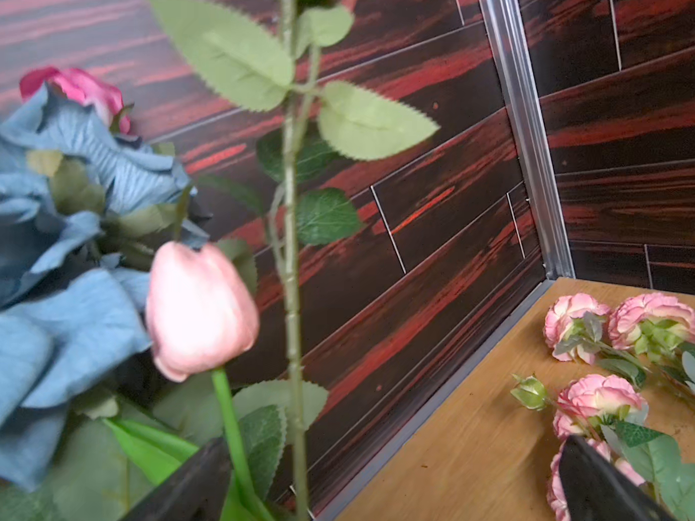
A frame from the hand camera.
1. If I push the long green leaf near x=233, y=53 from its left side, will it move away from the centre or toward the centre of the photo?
Toward the centre
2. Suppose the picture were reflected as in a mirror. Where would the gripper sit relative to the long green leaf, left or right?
Left
